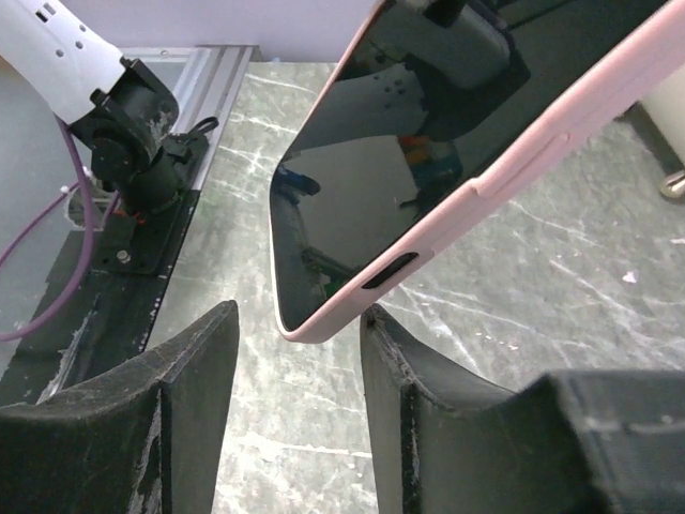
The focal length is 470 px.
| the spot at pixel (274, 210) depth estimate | 16.7 centimetres |
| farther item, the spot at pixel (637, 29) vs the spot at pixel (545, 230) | the spot at pixel (545, 230) |
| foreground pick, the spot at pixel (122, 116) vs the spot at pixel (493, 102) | the spot at pixel (493, 102) |
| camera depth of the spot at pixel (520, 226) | 47.5 centimetres |
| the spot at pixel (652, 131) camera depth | 54.1 centimetres |
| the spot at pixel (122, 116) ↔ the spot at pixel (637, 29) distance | 39.0 centimetres |
